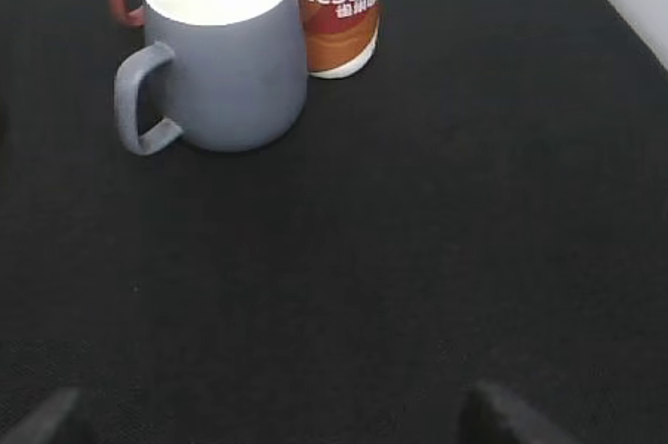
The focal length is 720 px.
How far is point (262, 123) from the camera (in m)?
0.319
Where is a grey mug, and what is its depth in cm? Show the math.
Location: (216, 58)
Opposite edges: (128, 58), (305, 58)
Span in the image = 305 - 128 = 177 px
Actual span ≈ 7.7 cm
Depth = focal length × actual span / span in the image = 720 × 7.7 / 177 = 31.3 cm
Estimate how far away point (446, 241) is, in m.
0.291
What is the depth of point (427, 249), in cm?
28.9
